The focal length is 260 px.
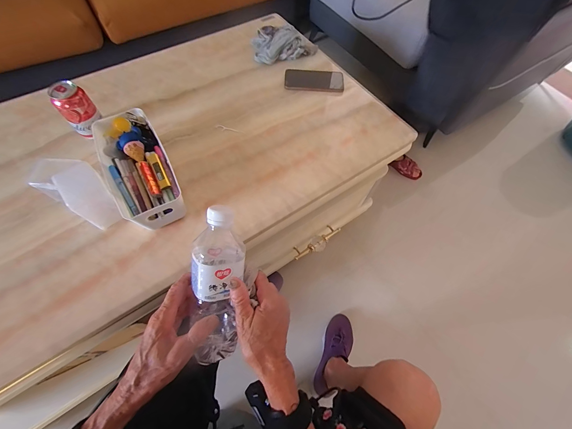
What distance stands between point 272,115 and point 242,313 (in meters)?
0.52

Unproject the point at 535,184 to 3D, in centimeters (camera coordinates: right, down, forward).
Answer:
(140.9, -16.7, 147.7)

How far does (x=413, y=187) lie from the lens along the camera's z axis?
6.012ft

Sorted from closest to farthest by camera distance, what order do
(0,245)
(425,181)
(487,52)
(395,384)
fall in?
(395,384), (0,245), (487,52), (425,181)

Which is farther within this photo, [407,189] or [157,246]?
[407,189]

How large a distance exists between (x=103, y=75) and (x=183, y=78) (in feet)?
0.66

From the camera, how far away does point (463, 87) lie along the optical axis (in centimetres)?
65.6

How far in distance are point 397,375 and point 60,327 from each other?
0.54m

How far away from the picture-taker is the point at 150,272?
484 millimetres

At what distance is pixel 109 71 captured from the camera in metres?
0.70

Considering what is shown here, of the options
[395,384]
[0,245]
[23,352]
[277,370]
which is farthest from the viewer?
[0,245]

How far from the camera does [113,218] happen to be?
512 mm

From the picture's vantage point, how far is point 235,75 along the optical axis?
0.75 meters

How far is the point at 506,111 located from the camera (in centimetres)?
163.9

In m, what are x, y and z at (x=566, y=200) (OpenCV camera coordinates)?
(1.545, -0.078, 1.441)

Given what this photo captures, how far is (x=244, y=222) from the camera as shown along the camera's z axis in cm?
53.0

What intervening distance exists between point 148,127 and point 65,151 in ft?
0.68

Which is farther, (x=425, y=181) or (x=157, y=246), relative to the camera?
(x=425, y=181)

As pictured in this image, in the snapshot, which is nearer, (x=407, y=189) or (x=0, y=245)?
(x=0, y=245)

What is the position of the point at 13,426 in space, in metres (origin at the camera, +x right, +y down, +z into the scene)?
(-0.792, 0.616, 0.761)

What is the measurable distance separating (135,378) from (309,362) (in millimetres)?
606

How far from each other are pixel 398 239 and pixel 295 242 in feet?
1.71

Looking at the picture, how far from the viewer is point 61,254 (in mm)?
491
